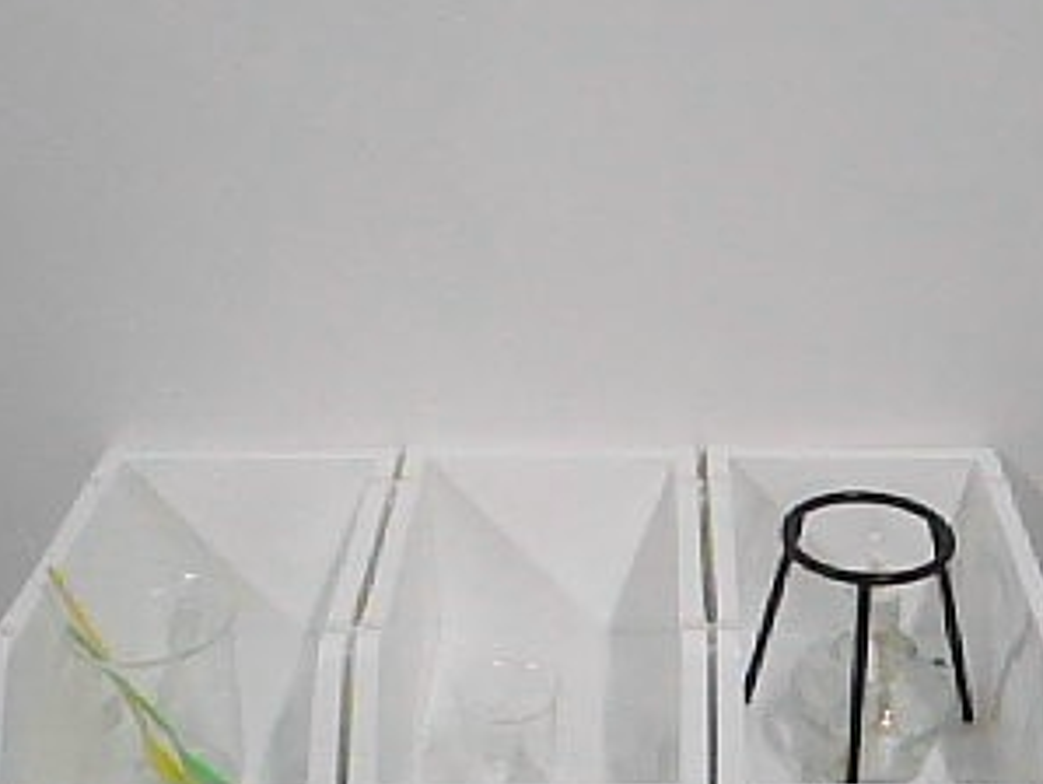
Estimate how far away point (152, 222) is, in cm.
86.0
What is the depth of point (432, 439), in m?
0.91
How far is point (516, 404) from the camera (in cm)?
90.5
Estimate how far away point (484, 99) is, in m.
0.84
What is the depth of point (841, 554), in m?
0.92
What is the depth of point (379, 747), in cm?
73.7
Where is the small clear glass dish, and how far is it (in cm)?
(519, 670), 92.2 cm
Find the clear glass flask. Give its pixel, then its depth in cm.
(908, 666), 82.6 cm
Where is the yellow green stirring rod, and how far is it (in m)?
(176, 764), 0.832 m
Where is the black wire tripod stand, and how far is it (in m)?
(859, 579), 0.923 m
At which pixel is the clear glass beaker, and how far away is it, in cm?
(169, 628), 92.2 cm
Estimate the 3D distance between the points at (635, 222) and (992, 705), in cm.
30.0
